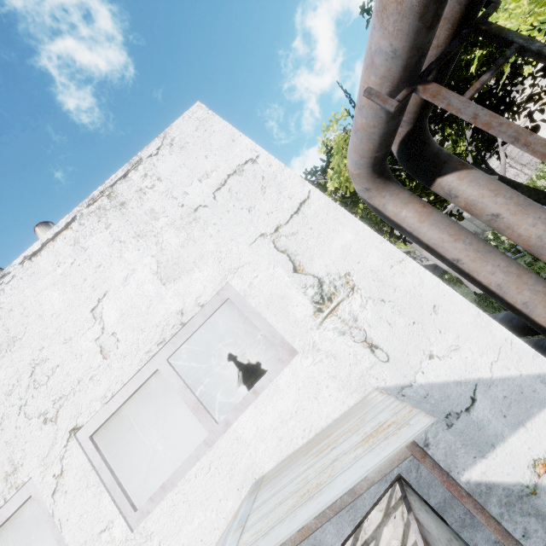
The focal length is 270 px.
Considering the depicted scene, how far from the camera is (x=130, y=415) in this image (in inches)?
397

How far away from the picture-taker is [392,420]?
2008mm

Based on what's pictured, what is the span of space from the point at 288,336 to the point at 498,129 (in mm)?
2964

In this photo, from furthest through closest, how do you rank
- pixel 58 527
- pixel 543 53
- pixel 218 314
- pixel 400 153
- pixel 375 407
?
pixel 218 314, pixel 400 153, pixel 58 527, pixel 543 53, pixel 375 407

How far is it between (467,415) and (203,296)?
337 cm

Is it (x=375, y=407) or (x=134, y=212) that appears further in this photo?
(x=134, y=212)

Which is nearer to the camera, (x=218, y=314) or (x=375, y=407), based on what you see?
(x=375, y=407)

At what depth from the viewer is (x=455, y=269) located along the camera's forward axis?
4.08 m

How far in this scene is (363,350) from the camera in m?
3.26

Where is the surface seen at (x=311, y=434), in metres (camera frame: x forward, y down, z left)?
(3.08, 1.82, -0.44)

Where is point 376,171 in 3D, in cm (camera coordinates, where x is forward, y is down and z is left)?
(402, -150, -153)

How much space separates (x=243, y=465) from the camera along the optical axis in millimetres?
3078

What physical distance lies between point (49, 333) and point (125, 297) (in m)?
1.20

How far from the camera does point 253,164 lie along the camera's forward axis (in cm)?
423

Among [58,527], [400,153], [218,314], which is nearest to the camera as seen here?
[58,527]

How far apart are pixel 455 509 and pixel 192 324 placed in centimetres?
348

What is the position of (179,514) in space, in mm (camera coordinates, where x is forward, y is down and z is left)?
(3025, 2671, 1035)

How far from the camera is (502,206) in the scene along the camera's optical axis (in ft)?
13.2

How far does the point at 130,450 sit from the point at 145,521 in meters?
13.4

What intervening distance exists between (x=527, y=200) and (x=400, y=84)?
2836 mm

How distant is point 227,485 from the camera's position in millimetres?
3043

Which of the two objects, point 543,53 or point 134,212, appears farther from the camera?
point 134,212

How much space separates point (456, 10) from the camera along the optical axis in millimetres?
2711
